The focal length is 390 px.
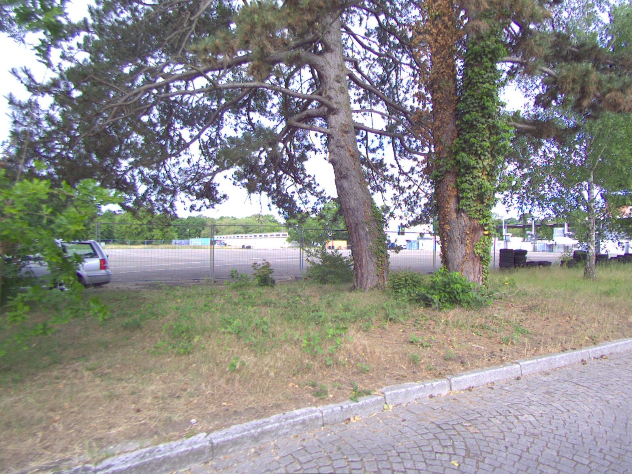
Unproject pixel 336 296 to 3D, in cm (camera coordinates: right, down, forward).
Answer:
(41, 116, 782)

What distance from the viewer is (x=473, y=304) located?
6.87 metres

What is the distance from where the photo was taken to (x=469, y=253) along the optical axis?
7.43 meters

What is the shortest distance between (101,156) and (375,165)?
8579 mm

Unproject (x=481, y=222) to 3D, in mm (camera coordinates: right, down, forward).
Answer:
(3095, -262, 7249)

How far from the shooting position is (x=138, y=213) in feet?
40.0

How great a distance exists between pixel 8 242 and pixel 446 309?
6.10 m

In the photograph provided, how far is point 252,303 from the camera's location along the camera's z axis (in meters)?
7.00

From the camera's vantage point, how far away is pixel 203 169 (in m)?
13.6

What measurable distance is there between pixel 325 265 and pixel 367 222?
16.9 feet

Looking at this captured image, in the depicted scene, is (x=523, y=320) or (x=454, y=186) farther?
(x=454, y=186)

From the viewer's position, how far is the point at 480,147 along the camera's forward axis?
7.30 metres

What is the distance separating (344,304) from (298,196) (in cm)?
1000

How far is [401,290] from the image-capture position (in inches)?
294

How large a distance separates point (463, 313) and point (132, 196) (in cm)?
1045

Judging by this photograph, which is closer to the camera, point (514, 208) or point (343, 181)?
point (343, 181)

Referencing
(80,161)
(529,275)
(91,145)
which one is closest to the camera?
(80,161)

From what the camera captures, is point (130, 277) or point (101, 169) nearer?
point (101, 169)

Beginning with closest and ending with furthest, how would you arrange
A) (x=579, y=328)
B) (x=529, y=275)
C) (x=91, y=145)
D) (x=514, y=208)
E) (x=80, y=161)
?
(x=579, y=328) < (x=80, y=161) < (x=91, y=145) < (x=529, y=275) < (x=514, y=208)

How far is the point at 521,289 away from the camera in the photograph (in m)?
9.24

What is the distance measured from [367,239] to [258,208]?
7288 mm

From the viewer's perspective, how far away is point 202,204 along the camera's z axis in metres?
14.5

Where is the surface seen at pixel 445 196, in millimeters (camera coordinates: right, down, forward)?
(2583, -782, 7714)
